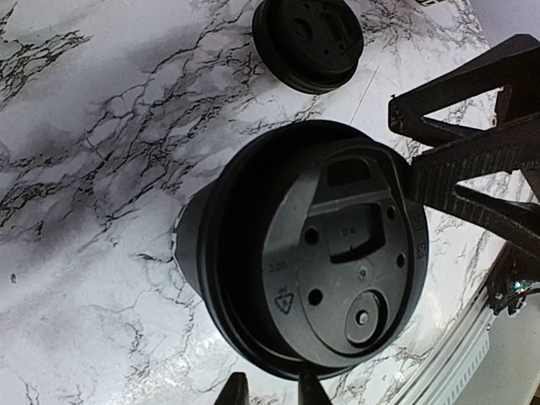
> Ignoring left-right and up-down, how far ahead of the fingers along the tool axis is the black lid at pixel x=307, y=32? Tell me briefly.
Approximately 186mm.
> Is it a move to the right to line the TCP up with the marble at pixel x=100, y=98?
No
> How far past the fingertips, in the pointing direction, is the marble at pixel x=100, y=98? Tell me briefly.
118mm.
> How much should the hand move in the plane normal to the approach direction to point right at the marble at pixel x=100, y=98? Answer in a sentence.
It's 99mm left and 74mm up.
